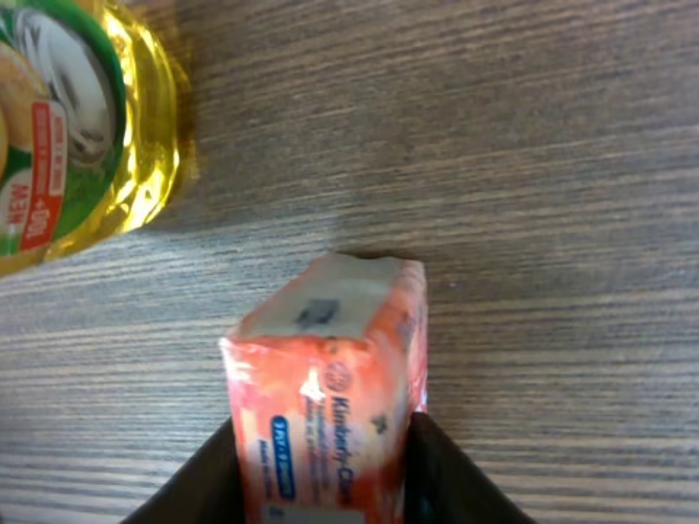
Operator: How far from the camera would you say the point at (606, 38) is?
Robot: Roughly 92 mm
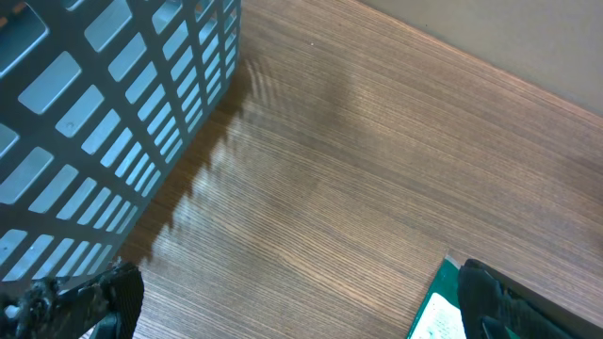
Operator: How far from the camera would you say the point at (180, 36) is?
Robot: Roughly 199 mm
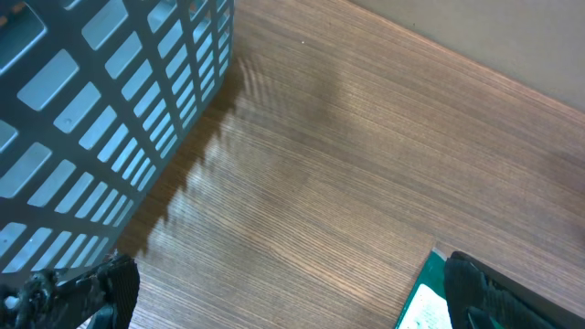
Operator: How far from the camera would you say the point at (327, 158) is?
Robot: Roughly 359 mm
